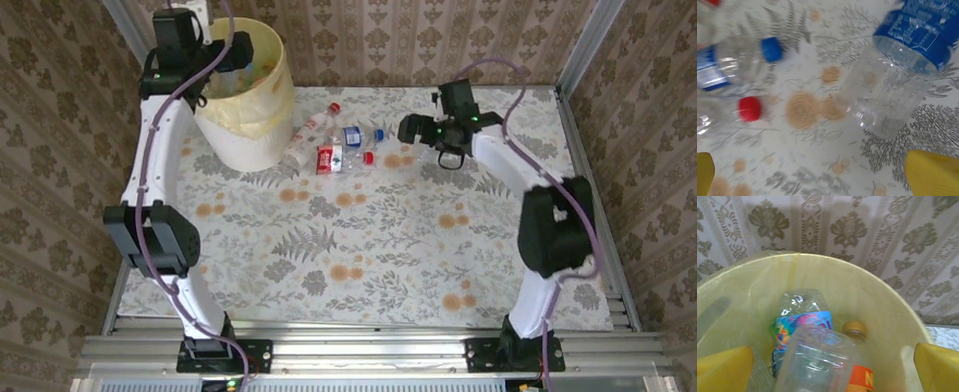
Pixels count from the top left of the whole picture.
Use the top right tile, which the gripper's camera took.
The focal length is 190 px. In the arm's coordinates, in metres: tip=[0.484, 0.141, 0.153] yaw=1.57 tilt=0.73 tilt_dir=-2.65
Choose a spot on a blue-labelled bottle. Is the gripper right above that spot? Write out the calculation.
Blue-labelled bottle: at (904, 48)
Going straight down, the gripper lands at: (853, 140)
Error right in the image ≈ 0.053 m
Error up in the image ≈ 0.074 m
Image right, in the arm's axes = (cos(yaw), sin(yaw)) = (cos(1.57), sin(1.57)) = (0.001, 1.000)
Image up, in the arm's axes = (-sin(yaw), cos(yaw)) = (-1.000, 0.001)
Move = error right · image right + error up · image up = 0.053 · (0.001, 1.000) + 0.074 · (-1.000, 0.001) = (-0.074, 0.053) m
Goal = tip + move = (0.484, 0.141) + (-0.074, 0.053) = (0.410, 0.194) m
Length of the move = √((-0.074)² + 0.053²) = 0.091 m
Lined up (within 0.02 m)? 0.091 ≥ 0.02, so no
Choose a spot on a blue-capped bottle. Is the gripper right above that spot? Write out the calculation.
Blue-capped bottle: at (722, 66)
Going straight down, the gripper lands at: (853, 140)
Error right in the image ≈ -0.141 m
Error up in the image ≈ 0.087 m
Image right, in the arm's axes = (cos(yaw), sin(yaw)) = (cos(1.57), sin(1.57)) = (0.001, 1.000)
Image up, in the arm's axes = (-sin(yaw), cos(yaw)) = (-1.000, 0.001)
Move = error right · image right + error up · image up = -0.141 · (0.001, 1.000) + 0.087 · (-1.000, 0.001) = (-0.087, -0.141) m
Goal = tip + move = (0.484, 0.141) + (-0.087, -0.141) = (0.397, 0.000) m
Length of the move = √((-0.087)² + (-0.141)²) = 0.166 m
Lined up (within 0.02 m)? 0.166 ≥ 0.02, so no
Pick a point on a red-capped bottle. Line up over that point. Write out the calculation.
Red-capped bottle: at (712, 114)
Going straight down, the gripper lands at: (853, 140)
Error right in the image ≈ -0.183 m
Error up in the image ≈ 0.032 m
Image right, in the arm's axes = (cos(yaw), sin(yaw)) = (cos(1.57), sin(1.57)) = (0.001, 1.000)
Image up, in the arm's axes = (-sin(yaw), cos(yaw)) = (-1.000, 0.001)
Move = error right · image right + error up · image up = -0.183 · (0.001, 1.000) + 0.032 · (-1.000, 0.001) = (-0.032, -0.183) m
Goal = tip + move = (0.484, 0.141) + (-0.032, -0.183) = (0.452, -0.042) m
Length of the move = √((-0.032)² + (-0.183)²) = 0.186 m
Lined up to begin with (within 0.02 m)? 0.186 ≥ 0.02, so no
